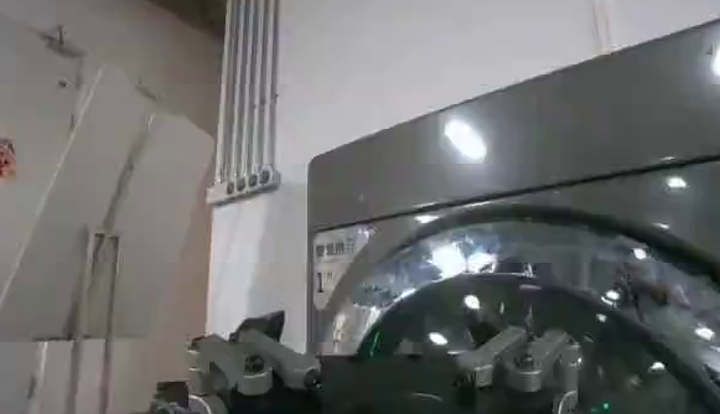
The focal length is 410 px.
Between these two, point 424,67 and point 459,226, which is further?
point 424,67

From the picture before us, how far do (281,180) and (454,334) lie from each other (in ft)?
5.533

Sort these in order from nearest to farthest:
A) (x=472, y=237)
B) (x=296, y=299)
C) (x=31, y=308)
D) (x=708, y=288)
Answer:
(x=708, y=288), (x=472, y=237), (x=31, y=308), (x=296, y=299)

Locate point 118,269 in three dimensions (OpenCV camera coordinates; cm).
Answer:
(-90.6, 23.5, 151.6)

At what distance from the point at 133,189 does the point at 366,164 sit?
3.967ft

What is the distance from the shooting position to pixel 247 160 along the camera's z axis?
2.308 meters

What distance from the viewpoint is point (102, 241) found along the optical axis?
1451 mm

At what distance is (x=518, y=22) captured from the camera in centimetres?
144.4

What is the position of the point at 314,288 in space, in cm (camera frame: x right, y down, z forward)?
(-7.8, 13.7, 69.0)

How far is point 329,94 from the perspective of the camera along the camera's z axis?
1.970 metres

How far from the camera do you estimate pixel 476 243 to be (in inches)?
19.72

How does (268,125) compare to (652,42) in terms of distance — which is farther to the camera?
(268,125)

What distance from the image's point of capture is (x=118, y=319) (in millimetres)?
1547

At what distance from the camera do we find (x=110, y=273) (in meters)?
1.487

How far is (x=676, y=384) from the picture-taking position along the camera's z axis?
0.366m

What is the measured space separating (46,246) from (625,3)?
193.0cm

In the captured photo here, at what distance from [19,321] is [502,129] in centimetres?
148.9

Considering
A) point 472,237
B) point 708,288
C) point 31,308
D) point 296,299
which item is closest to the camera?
point 708,288

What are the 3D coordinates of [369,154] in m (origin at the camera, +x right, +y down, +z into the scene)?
(0.015, -0.082, 0.650)

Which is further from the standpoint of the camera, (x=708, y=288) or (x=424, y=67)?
(x=424, y=67)

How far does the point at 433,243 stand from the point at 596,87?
0.262 m

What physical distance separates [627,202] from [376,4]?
1732 millimetres

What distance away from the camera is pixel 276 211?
2.076 m
